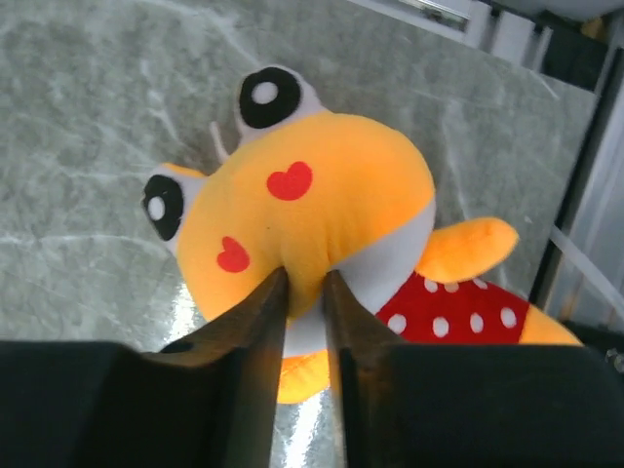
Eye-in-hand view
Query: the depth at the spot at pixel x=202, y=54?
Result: 19.5 cm
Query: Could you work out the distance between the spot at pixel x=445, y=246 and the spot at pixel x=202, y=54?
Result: 15.3 cm
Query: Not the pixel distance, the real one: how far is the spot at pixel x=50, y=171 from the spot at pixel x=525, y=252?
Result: 26.9 cm
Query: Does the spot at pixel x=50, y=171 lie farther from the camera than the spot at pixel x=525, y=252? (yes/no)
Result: no
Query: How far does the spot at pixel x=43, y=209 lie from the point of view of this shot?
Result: 19.7 cm
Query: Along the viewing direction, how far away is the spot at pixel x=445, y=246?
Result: 16.2 cm
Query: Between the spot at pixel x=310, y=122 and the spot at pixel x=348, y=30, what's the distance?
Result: 8.4 cm
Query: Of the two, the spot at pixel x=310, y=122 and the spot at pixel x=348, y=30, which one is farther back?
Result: the spot at pixel x=348, y=30
